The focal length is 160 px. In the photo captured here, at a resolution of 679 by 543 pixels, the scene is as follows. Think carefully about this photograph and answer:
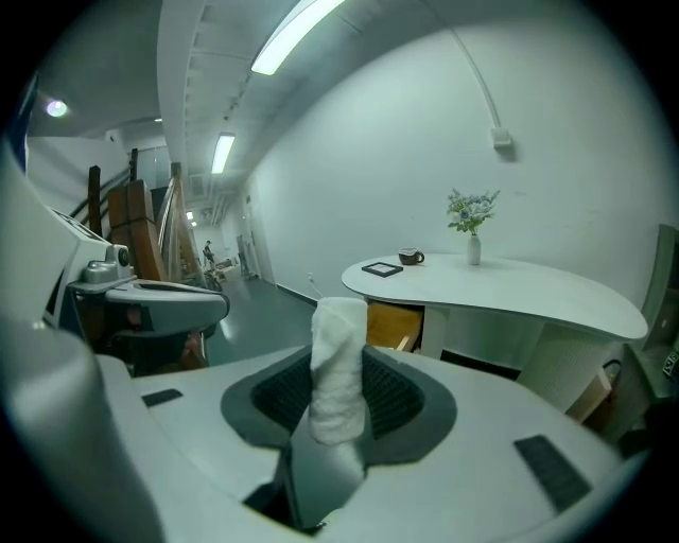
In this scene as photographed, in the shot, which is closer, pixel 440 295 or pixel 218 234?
pixel 440 295

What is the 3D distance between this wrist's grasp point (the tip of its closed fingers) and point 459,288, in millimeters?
486

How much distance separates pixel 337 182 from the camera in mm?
1197

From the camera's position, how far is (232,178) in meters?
2.64

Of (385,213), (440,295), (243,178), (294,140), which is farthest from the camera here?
(243,178)

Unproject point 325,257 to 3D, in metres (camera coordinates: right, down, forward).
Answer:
(-0.142, -0.124, 1.576)

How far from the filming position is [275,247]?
238.5 centimetres

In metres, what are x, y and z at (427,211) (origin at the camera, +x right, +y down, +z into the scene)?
(0.496, -0.330, 0.814)

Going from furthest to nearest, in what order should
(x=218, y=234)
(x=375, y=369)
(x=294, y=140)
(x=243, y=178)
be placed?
(x=218, y=234)
(x=243, y=178)
(x=294, y=140)
(x=375, y=369)

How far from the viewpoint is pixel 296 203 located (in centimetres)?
167.4

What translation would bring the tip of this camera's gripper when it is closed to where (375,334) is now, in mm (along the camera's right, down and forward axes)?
(155, 219, 527)

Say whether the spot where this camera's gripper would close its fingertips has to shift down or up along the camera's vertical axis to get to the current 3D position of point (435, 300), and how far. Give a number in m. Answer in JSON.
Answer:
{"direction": "down", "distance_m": 0.031}

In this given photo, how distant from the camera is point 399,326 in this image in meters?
0.61

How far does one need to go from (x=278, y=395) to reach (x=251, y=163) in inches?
131.00

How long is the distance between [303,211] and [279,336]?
1.31m

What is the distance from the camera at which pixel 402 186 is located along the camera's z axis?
865 millimetres

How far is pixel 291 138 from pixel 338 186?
0.96 meters

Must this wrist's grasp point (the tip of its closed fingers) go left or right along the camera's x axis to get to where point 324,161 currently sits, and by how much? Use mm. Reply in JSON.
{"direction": "left", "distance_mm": 126}

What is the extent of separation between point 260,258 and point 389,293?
316.3 cm

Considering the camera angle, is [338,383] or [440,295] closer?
[338,383]

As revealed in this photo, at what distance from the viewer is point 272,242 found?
2427 mm

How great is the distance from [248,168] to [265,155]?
0.80m

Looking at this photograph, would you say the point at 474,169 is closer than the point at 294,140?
Yes

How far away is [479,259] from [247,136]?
306.8 cm

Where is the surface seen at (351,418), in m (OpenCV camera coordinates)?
(0.008, 0.099, 0.084)

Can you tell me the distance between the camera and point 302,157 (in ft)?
4.57

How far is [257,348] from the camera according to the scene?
131.3cm
